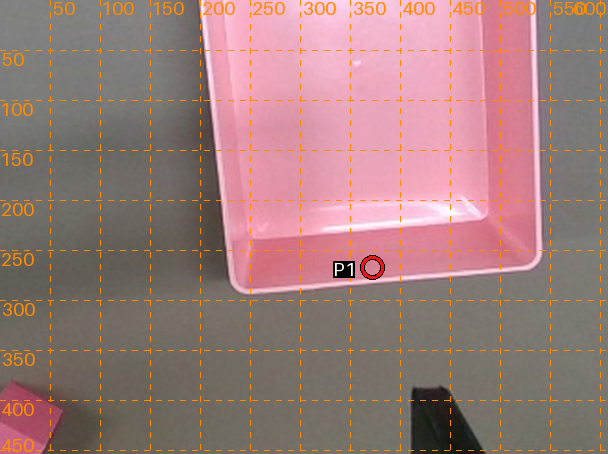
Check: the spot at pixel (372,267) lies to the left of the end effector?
No.
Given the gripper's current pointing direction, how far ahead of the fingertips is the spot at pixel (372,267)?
Still 0.406 m.
